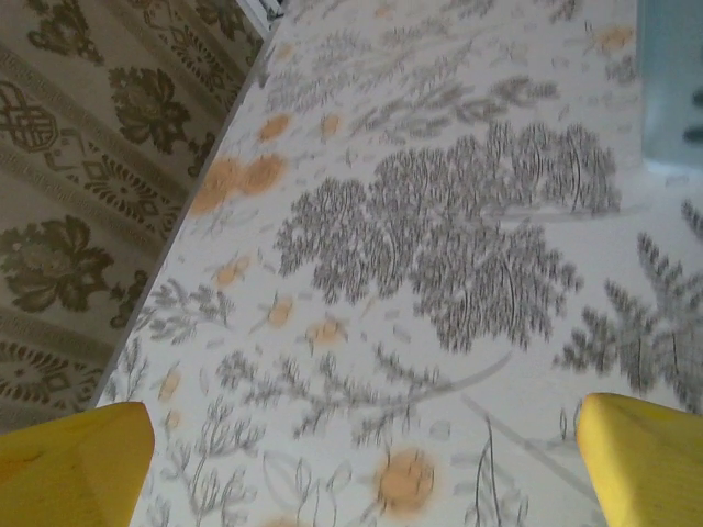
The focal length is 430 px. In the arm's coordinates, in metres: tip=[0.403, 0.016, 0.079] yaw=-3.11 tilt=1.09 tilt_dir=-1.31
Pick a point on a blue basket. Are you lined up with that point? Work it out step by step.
Blue basket: pixel (672, 89)
Spot straight below the gripper: (440, 461)
Offset right in the picture ≈ 0.091 m
Offset up in the picture ≈ 0.080 m
Picture right, in the arm's axes = (cos(yaw), sin(yaw)) = (cos(-3.11), sin(-3.11)) = (-1.000, -0.032)
Picture up, in the arm's axes = (-sin(yaw), cos(yaw)) = (0.032, -1.000)
Move = offset right × picture right + offset up × picture up = 0.091 × (-1.000, -0.032) + 0.080 × (0.032, -1.000) = (-0.088, -0.083) m
Goal = tip + move = (0.403, 0.016) + (-0.088, -0.083) = (0.315, -0.067) m
Length of the move = √((-0.088)² + (-0.083)²) = 0.121 m
Lined up (within 0.02 m)? 0.121 ≥ 0.02, so no
